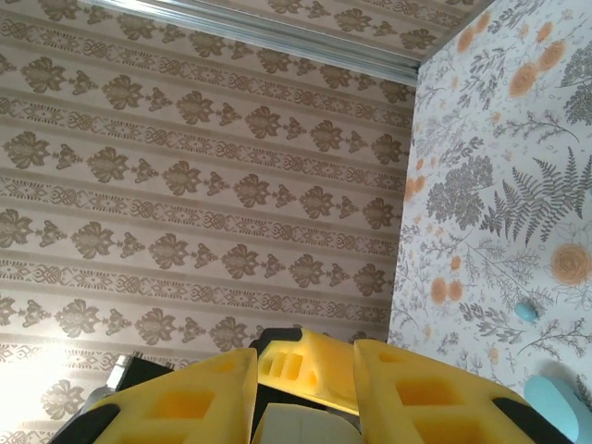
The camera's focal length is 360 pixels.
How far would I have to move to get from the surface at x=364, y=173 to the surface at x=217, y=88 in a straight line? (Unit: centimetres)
34.9 cm
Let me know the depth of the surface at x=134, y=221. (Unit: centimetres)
67.5 cm
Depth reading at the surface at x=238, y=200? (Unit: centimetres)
71.7 cm
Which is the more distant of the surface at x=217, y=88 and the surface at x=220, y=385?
The surface at x=217, y=88
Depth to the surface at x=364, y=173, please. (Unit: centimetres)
77.4 cm
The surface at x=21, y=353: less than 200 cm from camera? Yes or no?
Yes
